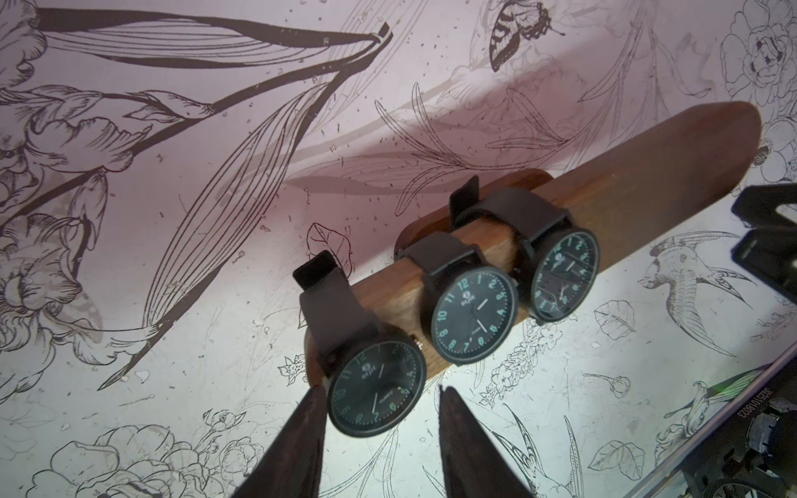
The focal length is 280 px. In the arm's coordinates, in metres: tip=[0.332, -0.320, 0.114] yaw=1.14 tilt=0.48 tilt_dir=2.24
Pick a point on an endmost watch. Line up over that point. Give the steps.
Endmost watch: at (377, 386)
Going straight down, the gripper lands at: (381, 392)
Error right in the image ≈ -0.002 m
Error up in the image ≈ 0.001 m
Image right, in the arm's axes = (cos(yaw), sin(yaw)) = (cos(1.14), sin(1.14)) = (0.418, 0.909)
Image up, in the arm's axes = (-sin(yaw), cos(yaw)) = (-0.909, 0.418)
Move = error right × image right + error up × image up = -0.002 × (0.418, 0.909) + 0.001 × (-0.909, 0.418) = (-0.002, -0.001) m
Target = tip + move = (0.332, -0.320) + (-0.002, -0.001) = (0.330, -0.321) m
Length of the move = √((-0.002)² + (-0.001)²) = 0.002 m
Already lined up (within 0.02 m)? 0.002 < 0.02, so yes
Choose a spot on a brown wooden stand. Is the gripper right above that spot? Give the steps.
Brown wooden stand: at (646, 172)
Going straight down, the gripper lands at: (381, 392)
Error right in the image ≈ 0.129 m
Error up in the image ≈ 0.079 m
Image right, in the arm's axes = (cos(yaw), sin(yaw)) = (cos(1.14), sin(1.14)) = (0.418, 0.909)
Image up, in the arm's axes = (-sin(yaw), cos(yaw)) = (-0.909, 0.418)
Move = error right × image right + error up × image up = 0.129 × (0.418, 0.909) + 0.079 × (-0.909, 0.418) = (-0.018, 0.150) m
Target = tip + move = (0.332, -0.320) + (-0.018, 0.150) = (0.314, -0.170) m
Length of the move = √((-0.018)² + 0.150²) = 0.151 m
Lined up (within 0.02 m)? 0.151 ≥ 0.02, so no
